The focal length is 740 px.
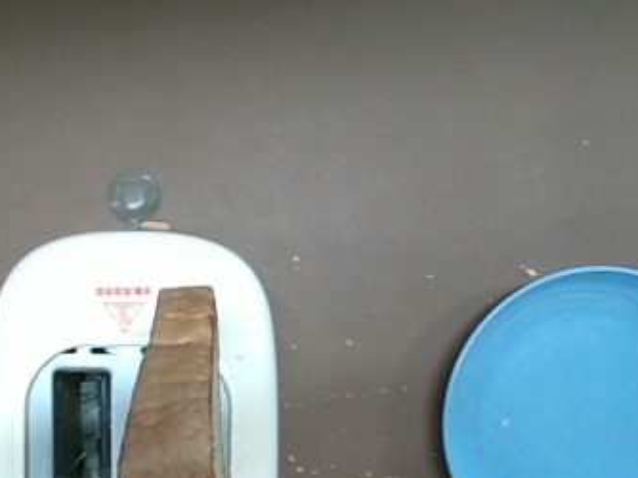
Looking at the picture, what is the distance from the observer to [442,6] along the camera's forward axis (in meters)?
0.518

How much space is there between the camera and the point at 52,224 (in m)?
0.461

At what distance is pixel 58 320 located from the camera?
0.302m

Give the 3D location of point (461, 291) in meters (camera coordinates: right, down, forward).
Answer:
(0.092, 0.036, 0.502)

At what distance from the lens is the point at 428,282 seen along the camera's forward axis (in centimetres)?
49.9

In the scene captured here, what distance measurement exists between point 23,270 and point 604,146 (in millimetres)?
389

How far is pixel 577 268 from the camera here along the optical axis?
492 millimetres

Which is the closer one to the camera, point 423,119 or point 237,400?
point 237,400

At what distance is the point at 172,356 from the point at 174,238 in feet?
0.497

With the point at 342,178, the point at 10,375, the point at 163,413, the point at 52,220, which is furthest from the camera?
the point at 342,178

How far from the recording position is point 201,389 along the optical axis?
0.547 feet

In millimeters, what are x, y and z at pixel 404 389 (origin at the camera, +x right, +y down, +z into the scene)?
(55, 99, 489)

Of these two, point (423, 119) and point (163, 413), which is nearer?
point (163, 413)

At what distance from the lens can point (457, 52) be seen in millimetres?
517

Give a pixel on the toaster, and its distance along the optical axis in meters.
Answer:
(25, 436), 0.294 meters

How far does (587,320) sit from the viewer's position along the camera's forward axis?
50.5 cm

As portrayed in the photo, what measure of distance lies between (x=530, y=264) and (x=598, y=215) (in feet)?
0.186

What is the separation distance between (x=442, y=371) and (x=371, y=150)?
152mm
